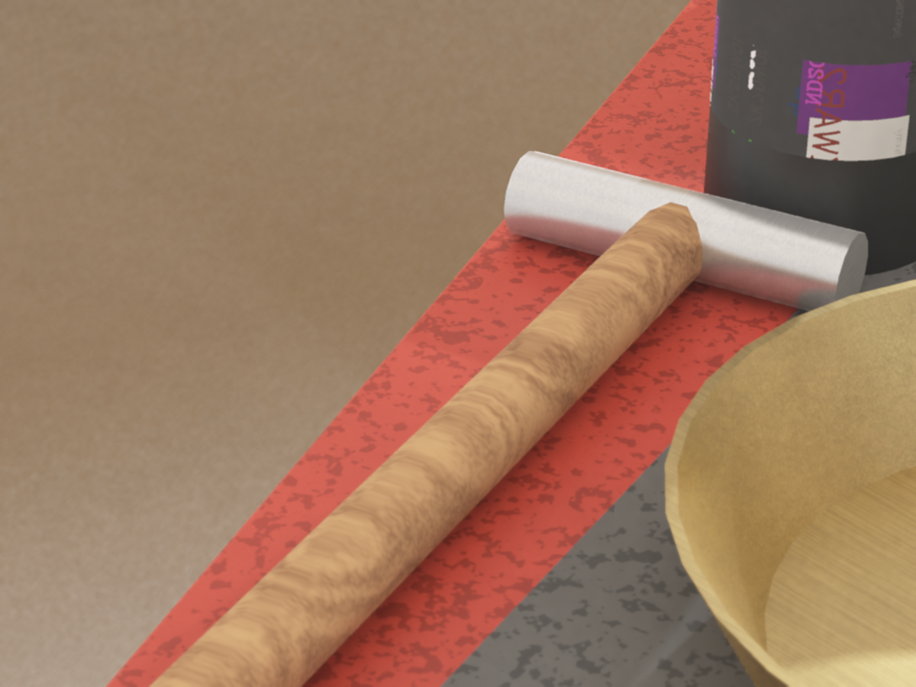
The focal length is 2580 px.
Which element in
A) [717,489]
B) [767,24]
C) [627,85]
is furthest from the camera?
[627,85]

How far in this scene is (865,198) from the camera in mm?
785

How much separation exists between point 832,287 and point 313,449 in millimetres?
165

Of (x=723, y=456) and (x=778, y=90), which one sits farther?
(x=778, y=90)

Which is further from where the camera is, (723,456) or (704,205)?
(704,205)

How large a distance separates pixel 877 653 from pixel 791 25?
0.217 metres

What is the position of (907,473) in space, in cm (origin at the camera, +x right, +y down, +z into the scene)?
(12.1, 3.5, 69.5)

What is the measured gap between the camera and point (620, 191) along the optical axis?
0.790 metres

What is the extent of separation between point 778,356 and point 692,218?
112 mm

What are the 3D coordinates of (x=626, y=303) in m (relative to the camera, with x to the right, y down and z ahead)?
(0.048, -0.011, 0.738)

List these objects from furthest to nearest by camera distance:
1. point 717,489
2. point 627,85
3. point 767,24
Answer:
point 627,85 → point 767,24 → point 717,489

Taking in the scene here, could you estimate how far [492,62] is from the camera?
3.243m

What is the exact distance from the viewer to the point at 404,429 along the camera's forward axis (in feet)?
2.358

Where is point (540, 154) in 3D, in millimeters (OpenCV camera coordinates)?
(26, -59, 808)

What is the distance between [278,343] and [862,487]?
196.6cm

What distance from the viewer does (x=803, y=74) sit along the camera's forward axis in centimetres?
76.7

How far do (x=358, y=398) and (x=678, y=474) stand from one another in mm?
141

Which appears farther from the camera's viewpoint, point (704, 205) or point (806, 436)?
point (704, 205)

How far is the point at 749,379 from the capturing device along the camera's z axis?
0.665 m

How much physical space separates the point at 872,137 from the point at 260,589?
26.6 centimetres

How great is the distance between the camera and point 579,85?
3.188 meters

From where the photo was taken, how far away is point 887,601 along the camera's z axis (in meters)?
0.644

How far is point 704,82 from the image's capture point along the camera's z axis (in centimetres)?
92.3
